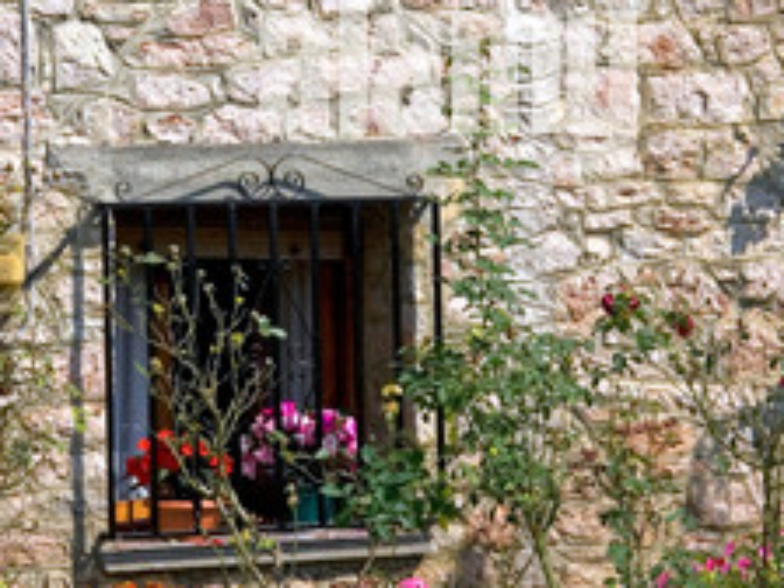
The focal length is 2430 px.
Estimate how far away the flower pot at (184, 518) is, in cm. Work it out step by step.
Opposite edges: (156, 518), (220, 519)
True size ≈ 21.7 cm
Size in pixels = sqrt((220 - 156)^2 + (519 - 518)^2) = 64 px
Depth = focal length * true size / size in pixels = 2430 * 21.7 / 64 = 823.9 cm
